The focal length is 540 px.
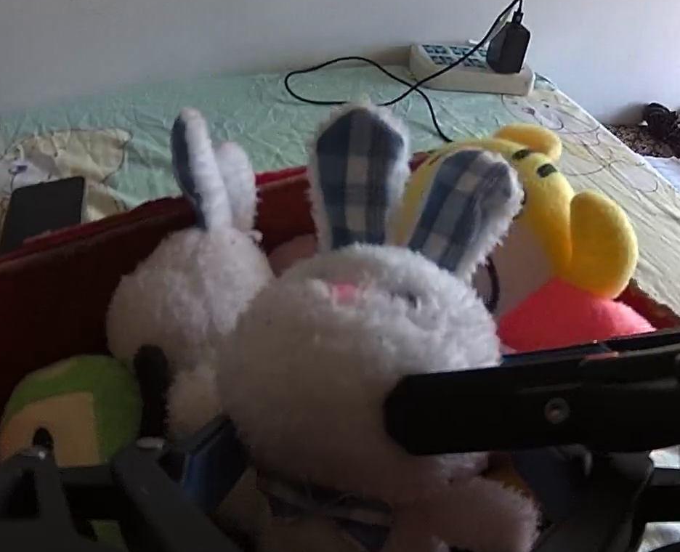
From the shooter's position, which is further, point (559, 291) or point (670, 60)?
point (670, 60)

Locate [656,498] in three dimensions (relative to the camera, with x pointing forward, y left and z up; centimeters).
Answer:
(7.9, -5.6, -4.0)

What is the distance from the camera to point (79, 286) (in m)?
0.214

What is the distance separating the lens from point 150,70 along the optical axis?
1.930 ft

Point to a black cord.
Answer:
(417,88)

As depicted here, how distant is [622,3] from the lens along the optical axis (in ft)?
2.553

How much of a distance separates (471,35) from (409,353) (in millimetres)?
734

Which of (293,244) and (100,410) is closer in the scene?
(100,410)

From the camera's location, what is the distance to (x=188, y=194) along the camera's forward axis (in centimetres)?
20.1

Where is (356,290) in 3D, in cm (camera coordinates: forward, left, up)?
(12.9, -0.4, -0.3)

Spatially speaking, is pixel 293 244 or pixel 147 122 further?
pixel 147 122

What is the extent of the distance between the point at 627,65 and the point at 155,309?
3.361 ft

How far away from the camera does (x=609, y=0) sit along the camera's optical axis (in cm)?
76.4

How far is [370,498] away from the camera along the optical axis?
12.5 cm

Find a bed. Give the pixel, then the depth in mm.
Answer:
(242, 110), 569 mm

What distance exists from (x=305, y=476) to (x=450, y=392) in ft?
0.144

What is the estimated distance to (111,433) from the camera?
0.516 feet

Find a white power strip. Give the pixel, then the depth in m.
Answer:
(471,67), 0.662 m

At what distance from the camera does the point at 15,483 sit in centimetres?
7.9

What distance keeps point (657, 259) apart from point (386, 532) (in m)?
0.452
